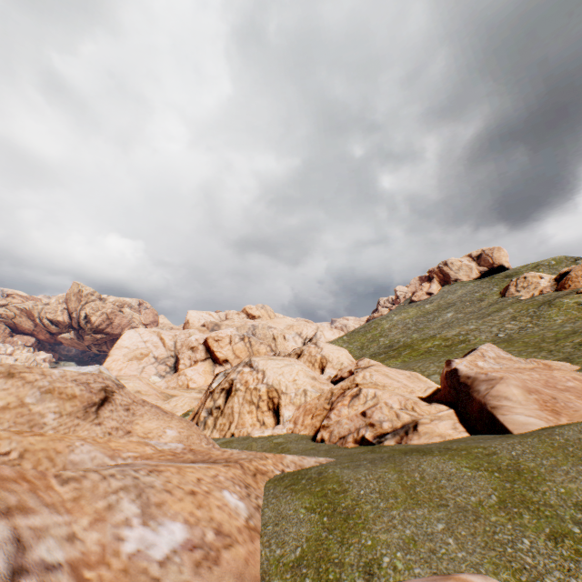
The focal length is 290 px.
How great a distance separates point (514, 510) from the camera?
4152 millimetres

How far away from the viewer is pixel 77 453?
18.8 feet

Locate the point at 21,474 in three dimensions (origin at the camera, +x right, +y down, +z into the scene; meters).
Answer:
(-3.21, 2.18, 3.46)

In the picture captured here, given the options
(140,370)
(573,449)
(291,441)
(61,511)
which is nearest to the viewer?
(61,511)

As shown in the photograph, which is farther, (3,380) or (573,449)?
(3,380)

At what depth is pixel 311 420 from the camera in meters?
17.3

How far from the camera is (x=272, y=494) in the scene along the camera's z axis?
5.92 m

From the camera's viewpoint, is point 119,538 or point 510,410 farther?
point 510,410

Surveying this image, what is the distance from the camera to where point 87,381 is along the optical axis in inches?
446

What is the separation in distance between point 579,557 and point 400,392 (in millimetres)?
14609

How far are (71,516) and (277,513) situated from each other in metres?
3.11

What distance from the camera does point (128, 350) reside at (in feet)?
261

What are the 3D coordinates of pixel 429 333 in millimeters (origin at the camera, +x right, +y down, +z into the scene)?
(31066, 9473, 65188)

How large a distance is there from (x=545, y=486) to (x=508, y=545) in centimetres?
156

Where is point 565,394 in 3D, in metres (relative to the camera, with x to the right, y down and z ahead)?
(9.32, 3.51, 9.89)

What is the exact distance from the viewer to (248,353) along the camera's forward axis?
250 ft

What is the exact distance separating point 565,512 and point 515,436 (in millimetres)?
3208

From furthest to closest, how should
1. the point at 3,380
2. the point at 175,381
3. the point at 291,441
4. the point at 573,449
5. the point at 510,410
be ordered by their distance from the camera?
the point at 175,381 > the point at 291,441 > the point at 3,380 > the point at 510,410 > the point at 573,449

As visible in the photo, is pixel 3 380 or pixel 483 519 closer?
pixel 483 519

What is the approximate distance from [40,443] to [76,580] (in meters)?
3.99

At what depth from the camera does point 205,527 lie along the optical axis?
4086mm

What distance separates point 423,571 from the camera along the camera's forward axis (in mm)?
3443

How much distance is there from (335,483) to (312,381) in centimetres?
1757
